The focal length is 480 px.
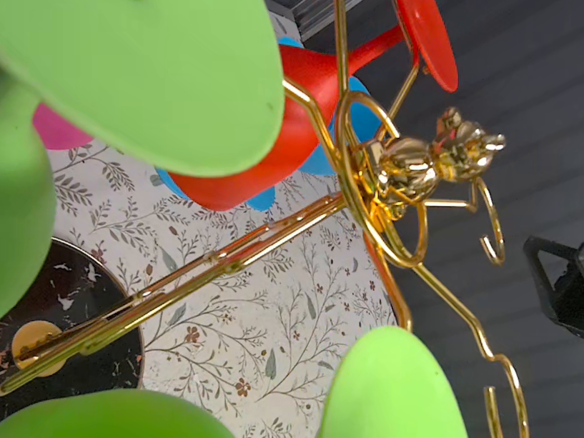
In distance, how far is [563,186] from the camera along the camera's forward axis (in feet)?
2.23

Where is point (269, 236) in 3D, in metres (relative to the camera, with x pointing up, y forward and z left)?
(-0.008, 0.193, 0.008)

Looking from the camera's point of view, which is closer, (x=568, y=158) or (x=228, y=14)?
(x=228, y=14)

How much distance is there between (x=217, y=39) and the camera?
10.7 centimetres

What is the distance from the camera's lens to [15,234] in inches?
5.55

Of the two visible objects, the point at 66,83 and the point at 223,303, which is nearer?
the point at 66,83

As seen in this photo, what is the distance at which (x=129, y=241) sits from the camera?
44.6cm

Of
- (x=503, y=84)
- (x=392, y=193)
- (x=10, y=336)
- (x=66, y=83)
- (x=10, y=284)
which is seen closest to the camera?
(x=66, y=83)

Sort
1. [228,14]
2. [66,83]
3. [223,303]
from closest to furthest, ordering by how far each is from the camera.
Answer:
1. [66,83]
2. [228,14]
3. [223,303]

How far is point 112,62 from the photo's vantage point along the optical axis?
0.08 m

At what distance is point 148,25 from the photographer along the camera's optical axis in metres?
0.09

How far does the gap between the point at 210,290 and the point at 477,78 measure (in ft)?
1.71

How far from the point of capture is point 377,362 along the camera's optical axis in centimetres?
11.0

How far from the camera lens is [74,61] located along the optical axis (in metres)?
0.08

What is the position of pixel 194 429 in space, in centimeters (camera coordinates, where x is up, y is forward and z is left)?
(-6.5, 15.5, 3.1)

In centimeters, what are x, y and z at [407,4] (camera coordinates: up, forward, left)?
(9.4, 23.6, -5.6)

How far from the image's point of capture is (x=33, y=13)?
7.4 cm

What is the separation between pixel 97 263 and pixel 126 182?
9.2 cm

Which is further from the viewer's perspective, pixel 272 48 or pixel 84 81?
pixel 272 48

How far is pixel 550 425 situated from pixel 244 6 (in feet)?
2.67

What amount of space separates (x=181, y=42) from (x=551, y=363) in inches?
30.74

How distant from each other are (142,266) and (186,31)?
14.61 inches

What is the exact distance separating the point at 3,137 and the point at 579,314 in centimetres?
43.4
